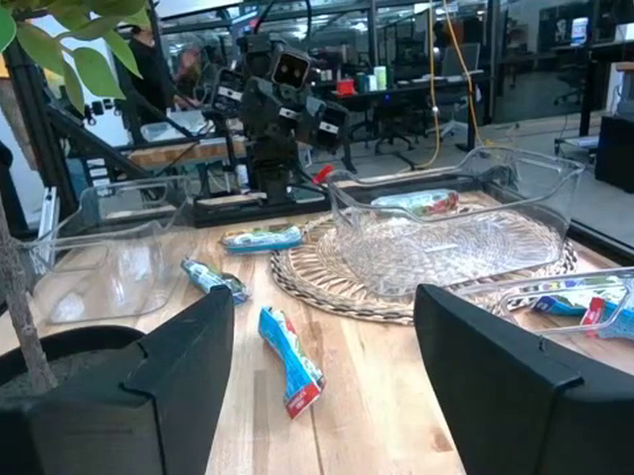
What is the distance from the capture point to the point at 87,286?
0.53 m

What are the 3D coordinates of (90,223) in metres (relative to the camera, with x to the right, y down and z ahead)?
(-0.383, -0.024, 0.707)

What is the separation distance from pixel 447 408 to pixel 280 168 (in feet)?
2.23

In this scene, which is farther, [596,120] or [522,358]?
[596,120]

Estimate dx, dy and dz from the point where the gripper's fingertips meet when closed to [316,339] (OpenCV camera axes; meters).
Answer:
(-0.006, 0.079, 0.303)

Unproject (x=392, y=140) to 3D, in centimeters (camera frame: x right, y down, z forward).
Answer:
(90.5, -117.0, 524.5)

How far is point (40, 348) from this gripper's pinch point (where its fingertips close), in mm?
185

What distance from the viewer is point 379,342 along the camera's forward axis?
400 mm

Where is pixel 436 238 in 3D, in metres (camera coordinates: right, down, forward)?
(0.135, 0.000, 0.498)

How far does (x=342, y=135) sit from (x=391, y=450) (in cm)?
41.5

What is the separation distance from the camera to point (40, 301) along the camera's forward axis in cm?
51.7

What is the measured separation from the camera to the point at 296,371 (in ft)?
1.09

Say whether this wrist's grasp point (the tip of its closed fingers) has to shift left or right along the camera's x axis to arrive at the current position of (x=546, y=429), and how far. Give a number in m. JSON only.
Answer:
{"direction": "right", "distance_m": 0.028}

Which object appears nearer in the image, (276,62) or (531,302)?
(531,302)

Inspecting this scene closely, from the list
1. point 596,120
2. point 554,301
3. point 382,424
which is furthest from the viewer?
point 596,120

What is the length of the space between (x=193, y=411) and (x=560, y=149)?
5143mm

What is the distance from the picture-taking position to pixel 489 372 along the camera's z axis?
0.08 metres

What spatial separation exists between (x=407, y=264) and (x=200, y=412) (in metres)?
0.43

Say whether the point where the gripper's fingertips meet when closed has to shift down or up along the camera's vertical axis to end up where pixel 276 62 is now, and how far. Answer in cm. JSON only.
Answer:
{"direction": "up", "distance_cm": 25.4}

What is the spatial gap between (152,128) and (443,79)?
3.91m

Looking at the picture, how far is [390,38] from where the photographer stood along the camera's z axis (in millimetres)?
4750

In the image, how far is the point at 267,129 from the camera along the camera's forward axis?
22.21 inches

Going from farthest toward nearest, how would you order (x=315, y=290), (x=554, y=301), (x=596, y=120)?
(x=596, y=120)
(x=315, y=290)
(x=554, y=301)

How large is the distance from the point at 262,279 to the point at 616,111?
3985 mm

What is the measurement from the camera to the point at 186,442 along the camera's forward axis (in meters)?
0.07

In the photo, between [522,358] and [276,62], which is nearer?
[522,358]

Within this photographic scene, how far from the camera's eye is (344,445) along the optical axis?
0.29 meters
